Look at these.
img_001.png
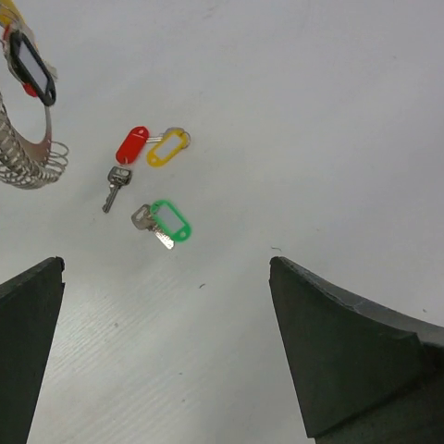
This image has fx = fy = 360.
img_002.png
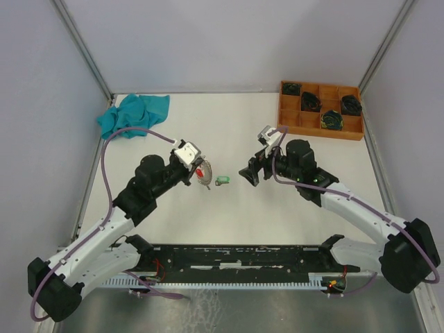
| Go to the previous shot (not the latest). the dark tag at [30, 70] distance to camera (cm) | 20.1 |
